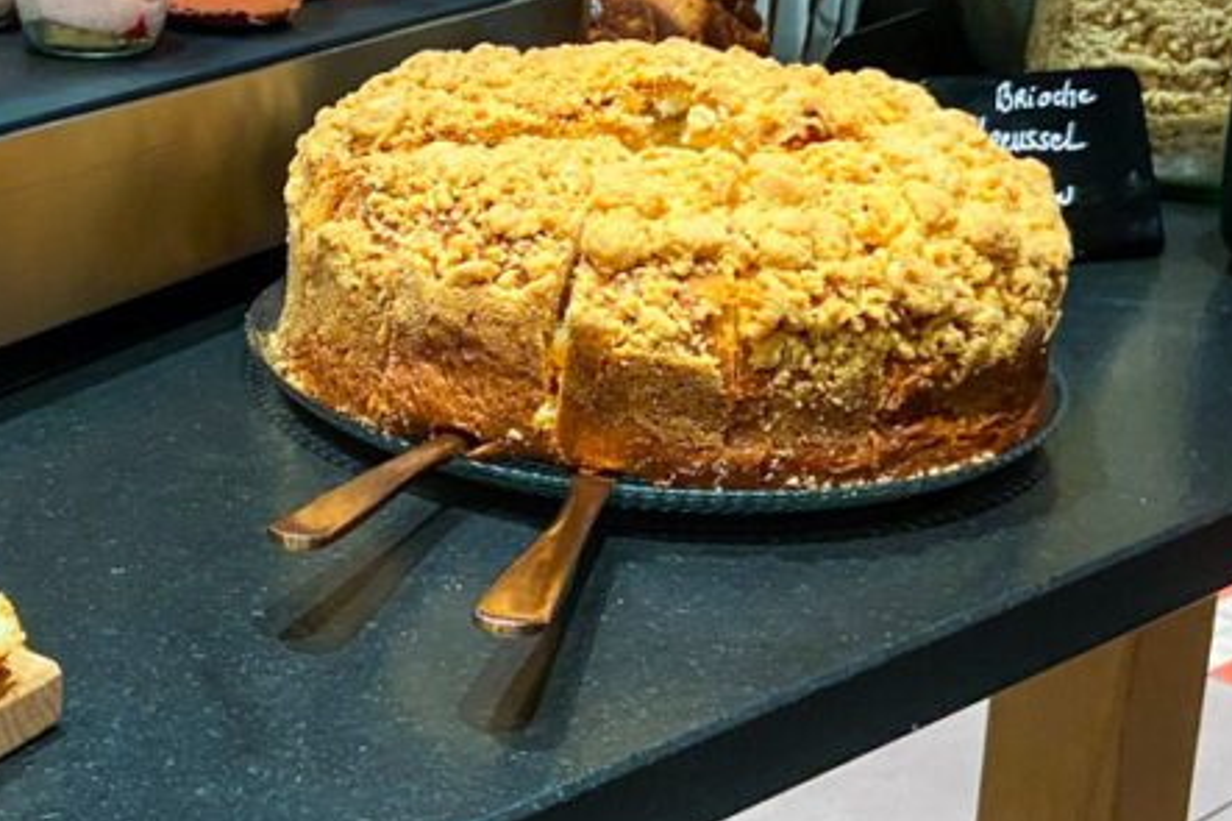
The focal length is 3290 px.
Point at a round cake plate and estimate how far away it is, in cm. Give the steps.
Position in the image: (638, 491)
Edges: (268, 377), (1035, 449)
Size in pixels = √((1035 - 268)² + (449 - 377)²) = 770 px
Actual size ≈ 27.5 cm
Depth = focal length · actual size / size in pixels = 3290 · 27.5 / 770 = 117.5 cm
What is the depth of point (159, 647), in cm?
109.0
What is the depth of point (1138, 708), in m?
1.435
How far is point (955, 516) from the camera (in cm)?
118.2
